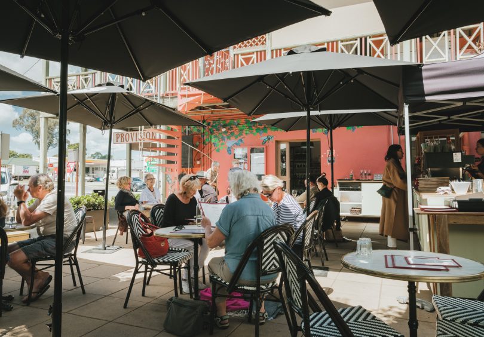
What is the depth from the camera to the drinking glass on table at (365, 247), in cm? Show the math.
Edge pixels: (364, 237), (364, 255)
True size across the line of sight ≈ 12.6 cm
Apparent size = 255 - 237 = 18 px
Focal length ≈ 340 px
Distance from the camera = focal length * true size / apparent size = 340 * 12.6 / 18 = 238.0 cm
